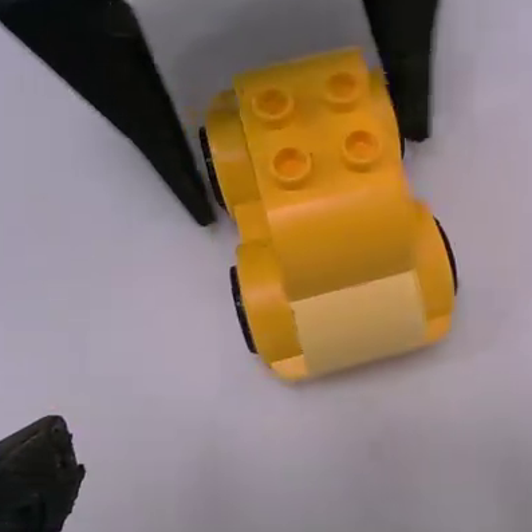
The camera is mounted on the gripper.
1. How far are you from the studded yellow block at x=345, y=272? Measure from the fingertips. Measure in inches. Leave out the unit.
1.6
